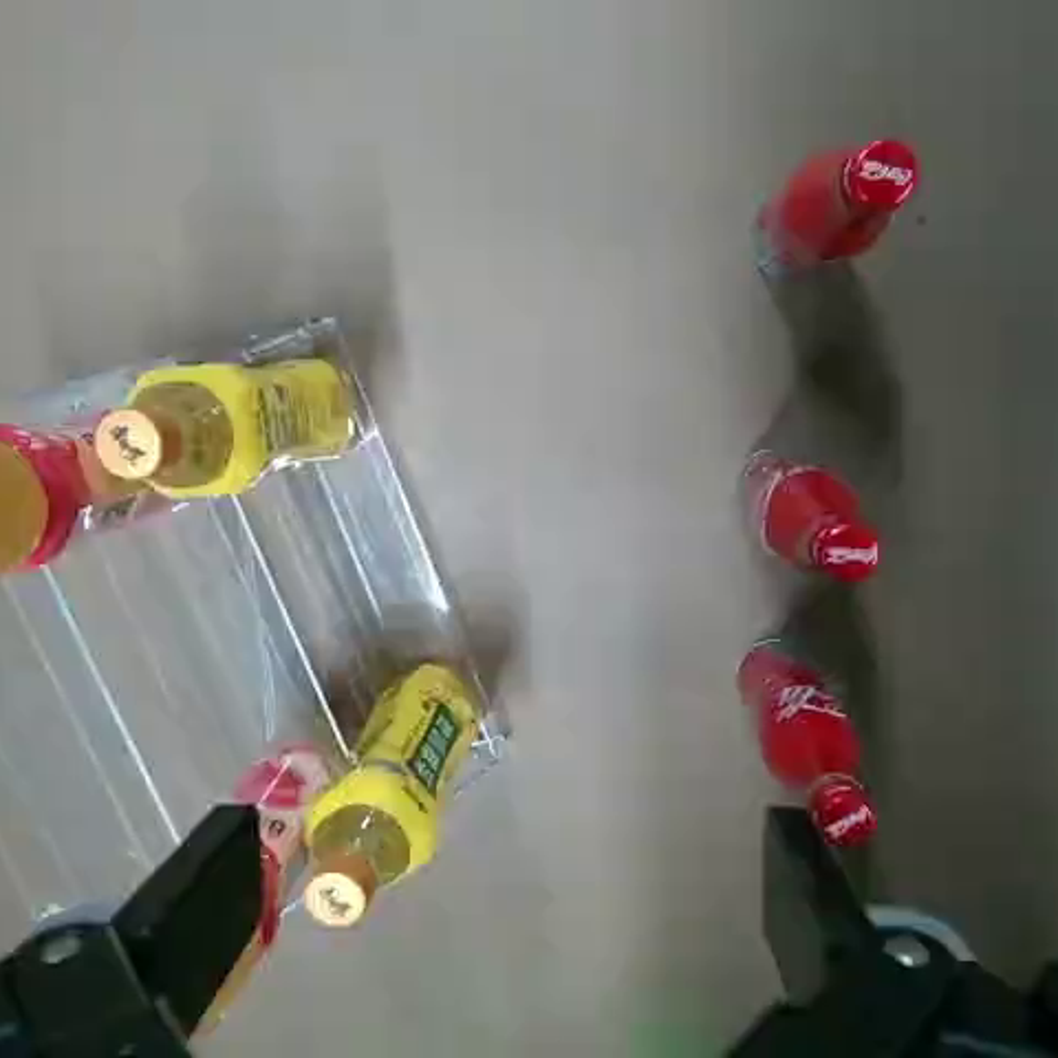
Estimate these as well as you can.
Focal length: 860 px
the red cap near <880, 170>_width: 2.7 cm
sensor-to-red cap near <880, 170> distance: 34.0 cm
